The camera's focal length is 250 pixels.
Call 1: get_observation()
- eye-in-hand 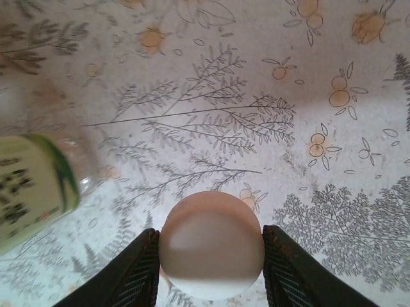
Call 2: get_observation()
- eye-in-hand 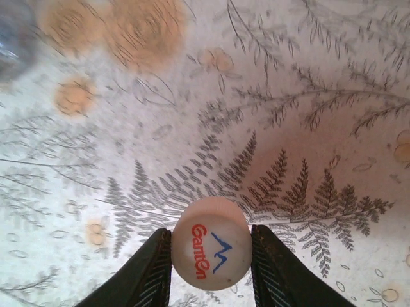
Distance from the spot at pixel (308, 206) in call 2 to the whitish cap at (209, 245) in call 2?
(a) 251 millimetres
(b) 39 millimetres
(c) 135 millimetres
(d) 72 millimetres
d
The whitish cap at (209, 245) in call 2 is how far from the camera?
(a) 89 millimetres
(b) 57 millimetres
a
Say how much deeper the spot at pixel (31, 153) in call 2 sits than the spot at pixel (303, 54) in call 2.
20 millimetres
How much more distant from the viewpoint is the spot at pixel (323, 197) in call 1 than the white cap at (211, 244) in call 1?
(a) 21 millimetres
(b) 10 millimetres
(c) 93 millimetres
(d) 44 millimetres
c
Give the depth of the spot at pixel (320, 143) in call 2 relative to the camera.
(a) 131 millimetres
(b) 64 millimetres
a
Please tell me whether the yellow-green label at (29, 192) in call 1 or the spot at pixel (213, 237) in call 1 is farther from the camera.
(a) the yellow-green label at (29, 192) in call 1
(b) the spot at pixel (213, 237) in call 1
a
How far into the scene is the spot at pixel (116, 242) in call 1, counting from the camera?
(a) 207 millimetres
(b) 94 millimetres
a
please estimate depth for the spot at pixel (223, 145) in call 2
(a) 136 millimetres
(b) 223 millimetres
a
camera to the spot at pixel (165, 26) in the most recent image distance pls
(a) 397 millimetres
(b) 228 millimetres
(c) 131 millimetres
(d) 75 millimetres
c
